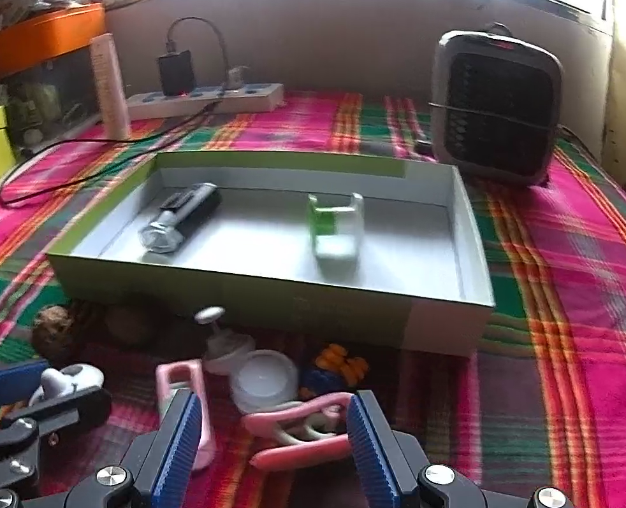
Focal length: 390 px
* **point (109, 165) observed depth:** 38 cm
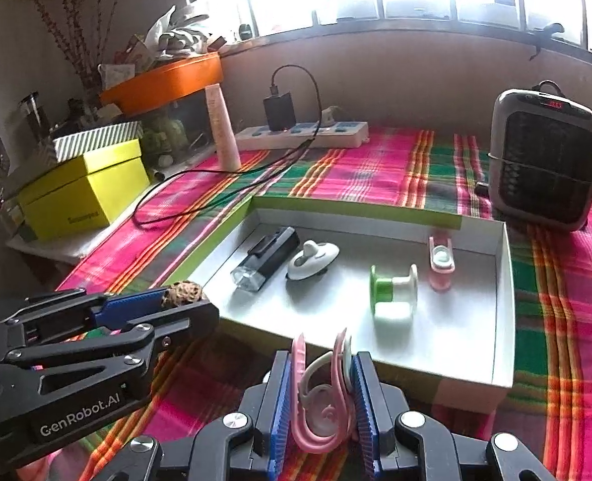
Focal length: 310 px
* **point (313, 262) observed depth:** 23 cm
